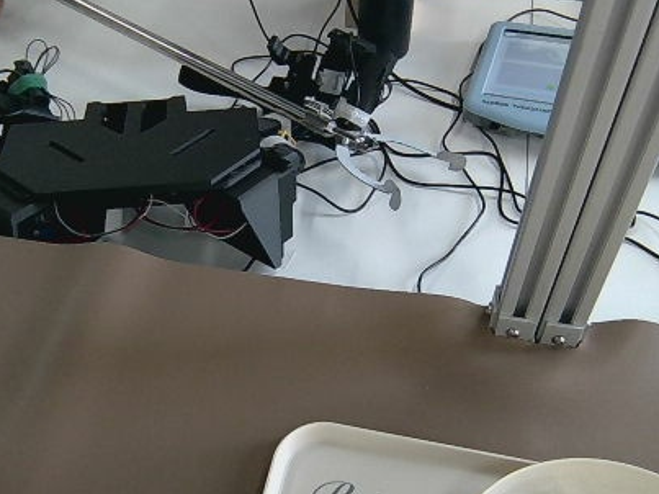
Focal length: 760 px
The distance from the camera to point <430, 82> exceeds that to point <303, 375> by 44.4 cm.
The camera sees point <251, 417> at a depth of 52.6 cm.
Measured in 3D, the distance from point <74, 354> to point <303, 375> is 17.6 cm.
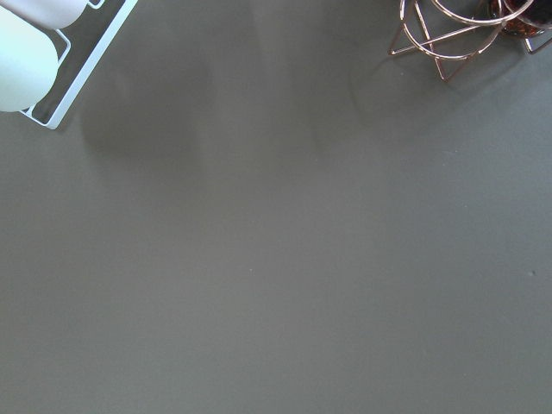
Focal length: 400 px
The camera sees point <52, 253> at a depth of 40.5 cm.
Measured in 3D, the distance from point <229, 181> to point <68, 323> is 21.4 cm.
